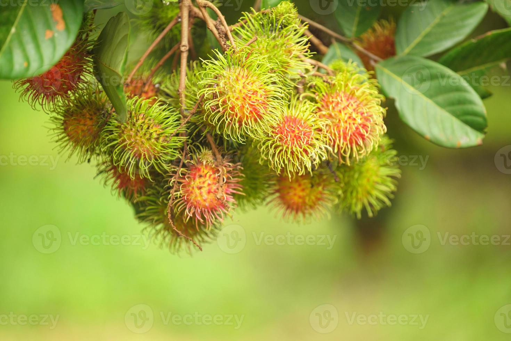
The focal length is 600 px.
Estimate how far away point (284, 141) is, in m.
0.34
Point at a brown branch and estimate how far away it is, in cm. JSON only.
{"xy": [341, 38], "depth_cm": 43.8}
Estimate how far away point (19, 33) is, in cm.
30.3
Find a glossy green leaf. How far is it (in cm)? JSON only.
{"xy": [433, 101], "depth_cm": 41.3}
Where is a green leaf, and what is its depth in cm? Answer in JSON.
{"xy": [113, 61], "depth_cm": 32.0}
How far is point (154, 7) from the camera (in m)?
0.41
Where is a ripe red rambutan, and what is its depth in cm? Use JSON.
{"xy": [207, 190], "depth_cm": 34.6}
